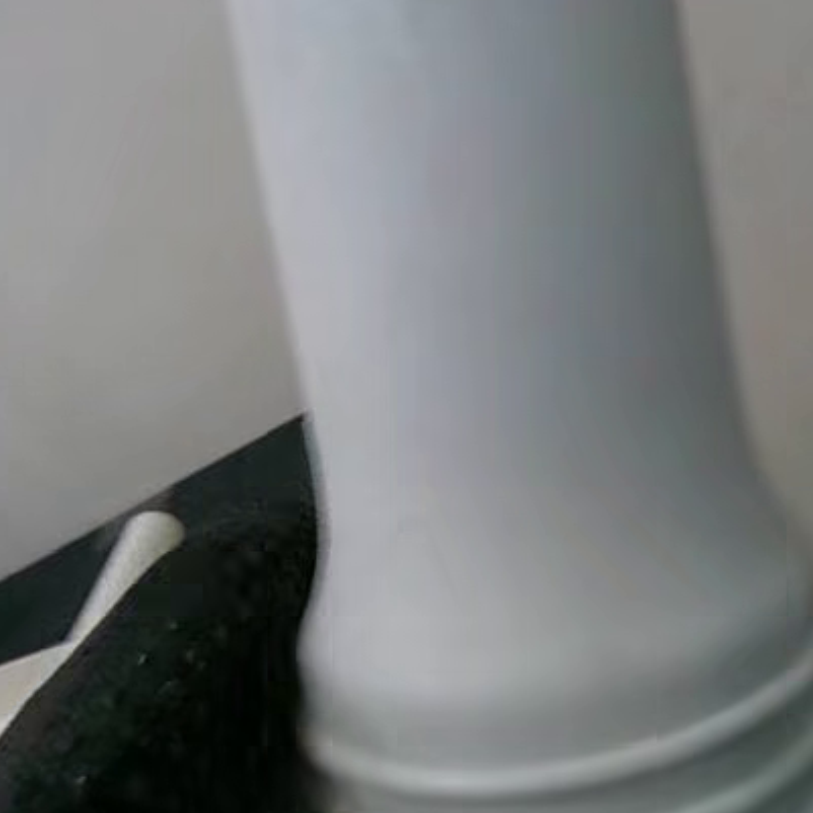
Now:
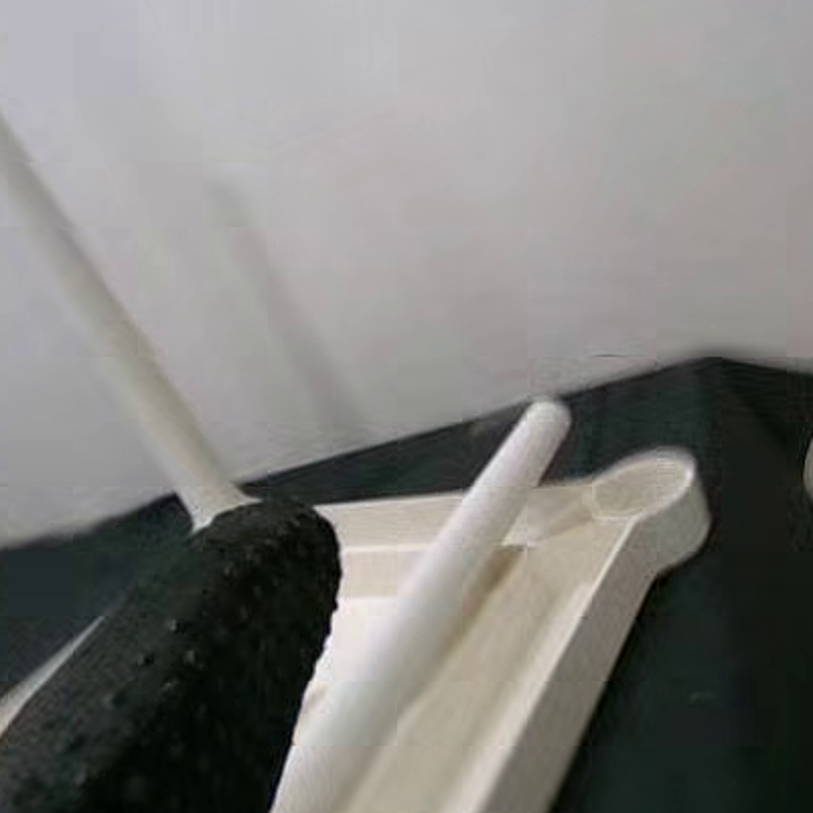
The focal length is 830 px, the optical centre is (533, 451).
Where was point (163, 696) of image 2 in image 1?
on the gripper
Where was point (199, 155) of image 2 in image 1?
out of view
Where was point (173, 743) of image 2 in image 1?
on the gripper
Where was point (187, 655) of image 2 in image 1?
on the gripper
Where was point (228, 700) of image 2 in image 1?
on the gripper
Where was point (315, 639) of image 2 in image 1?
on the gripper
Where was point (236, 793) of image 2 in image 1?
on the gripper
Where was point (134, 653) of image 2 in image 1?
on the gripper
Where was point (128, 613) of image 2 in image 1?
on the gripper
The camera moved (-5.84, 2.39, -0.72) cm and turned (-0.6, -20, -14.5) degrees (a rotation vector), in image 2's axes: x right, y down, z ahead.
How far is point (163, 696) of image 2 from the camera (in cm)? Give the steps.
Match in image 1: it moves with the camera, so can't triangulate
Depth ~ 6.5 cm
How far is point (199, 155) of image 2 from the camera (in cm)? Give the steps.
Match in image 1: out of view, so can't triangulate
Depth ~ 68.6 cm
